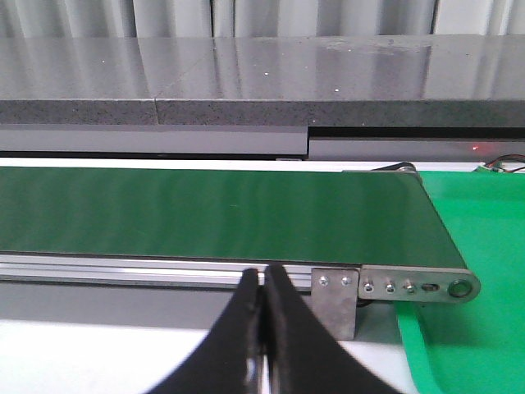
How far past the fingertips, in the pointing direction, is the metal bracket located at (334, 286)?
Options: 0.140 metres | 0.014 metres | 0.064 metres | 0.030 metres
0.140 metres
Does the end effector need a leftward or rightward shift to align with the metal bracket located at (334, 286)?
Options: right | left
right
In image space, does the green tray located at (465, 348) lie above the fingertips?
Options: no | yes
no
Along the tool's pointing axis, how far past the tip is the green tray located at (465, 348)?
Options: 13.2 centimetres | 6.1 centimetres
13.2 centimetres
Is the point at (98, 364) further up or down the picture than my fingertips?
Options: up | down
down
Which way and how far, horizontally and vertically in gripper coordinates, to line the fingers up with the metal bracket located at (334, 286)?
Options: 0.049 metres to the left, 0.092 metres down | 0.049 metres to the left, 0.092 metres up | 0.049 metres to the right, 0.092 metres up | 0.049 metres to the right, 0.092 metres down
0.049 metres to the right, 0.092 metres down
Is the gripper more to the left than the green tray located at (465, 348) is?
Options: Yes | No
Yes
